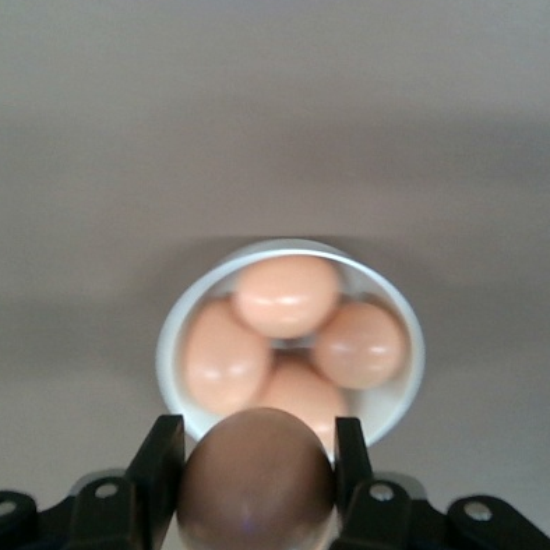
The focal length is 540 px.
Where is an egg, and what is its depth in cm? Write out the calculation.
Location: (285, 295)
Endpoints: (233, 297), (338, 297)
Apparent size = 338 - 233 = 105 px
True size: about 4.6 cm
Distance = focal length * true size / apparent size = 540 * 4.6 / 105 = 23.7 cm
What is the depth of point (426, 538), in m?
0.11
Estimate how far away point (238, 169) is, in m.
0.26
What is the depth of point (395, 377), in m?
0.26
